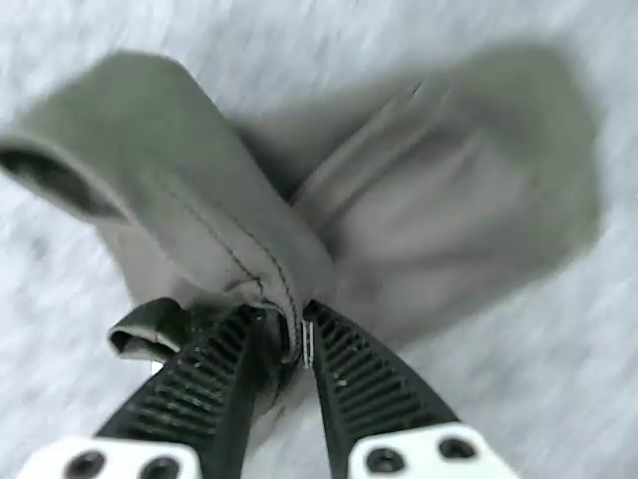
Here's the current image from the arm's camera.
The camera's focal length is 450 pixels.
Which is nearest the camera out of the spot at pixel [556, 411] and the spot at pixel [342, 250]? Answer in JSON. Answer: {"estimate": "spot at pixel [342, 250]"}
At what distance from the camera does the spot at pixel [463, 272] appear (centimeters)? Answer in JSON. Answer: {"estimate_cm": 19.7}
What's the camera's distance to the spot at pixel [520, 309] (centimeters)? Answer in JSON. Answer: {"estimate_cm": 22.0}
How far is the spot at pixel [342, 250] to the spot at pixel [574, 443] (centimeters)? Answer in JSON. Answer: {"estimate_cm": 16.1}
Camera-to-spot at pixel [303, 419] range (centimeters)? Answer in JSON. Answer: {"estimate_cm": 21.8}
